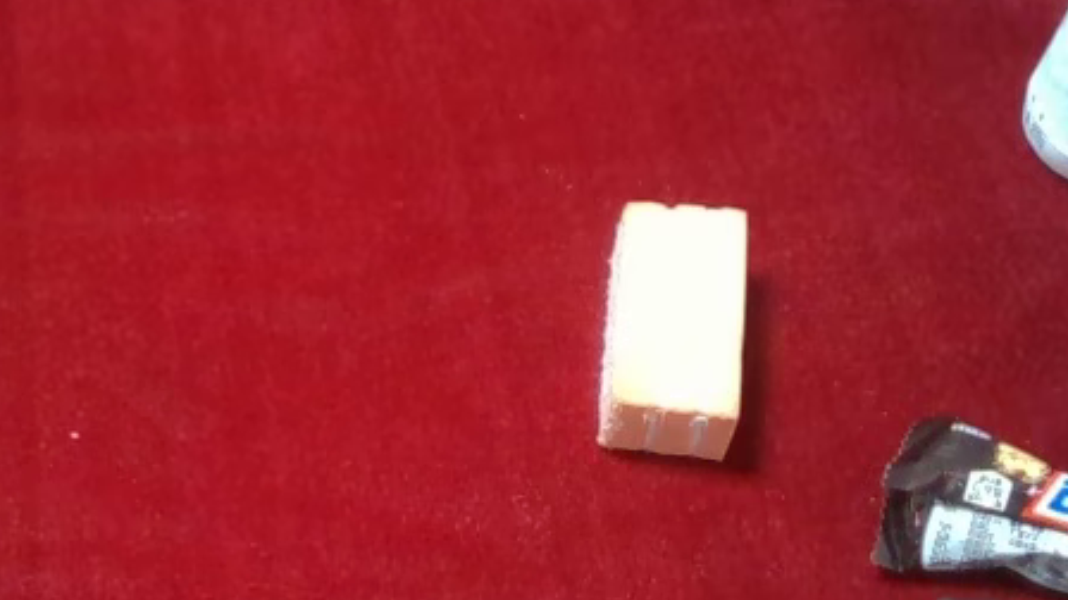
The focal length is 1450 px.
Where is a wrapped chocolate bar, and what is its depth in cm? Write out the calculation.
Position in the image: (995, 513)
Edges: (981, 569), (1000, 442)
Apparent size = √((1000 − 981)² + (569 − 442)²) = 128 px
Actual size ≈ 3.2 cm
Distance from the camera = focal length × actual size / apparent size = 1450 × 3.2 / 128 = 36.2 cm
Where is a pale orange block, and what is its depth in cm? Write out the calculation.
Position in the image: (675, 325)
Edges: (666, 455), (682, 206)
Apparent size = √((682 − 666)² + (455 − 206)²) = 250 px
Actual size ≈ 7.0 cm
Distance from the camera = focal length × actual size / apparent size = 1450 × 7.0 / 250 = 40.6 cm
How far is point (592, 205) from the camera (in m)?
0.44
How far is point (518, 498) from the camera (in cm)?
38.7
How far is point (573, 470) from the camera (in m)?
0.39
